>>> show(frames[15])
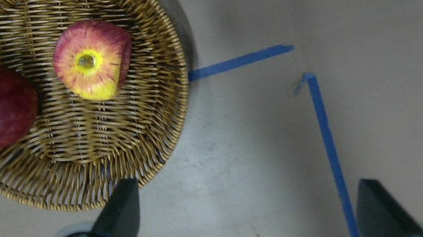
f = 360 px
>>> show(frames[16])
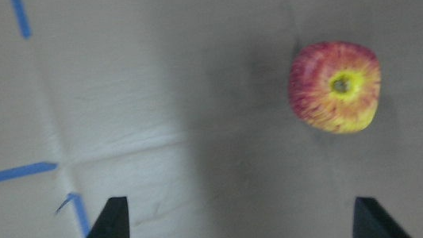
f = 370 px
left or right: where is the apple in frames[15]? left
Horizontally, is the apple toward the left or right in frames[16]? right
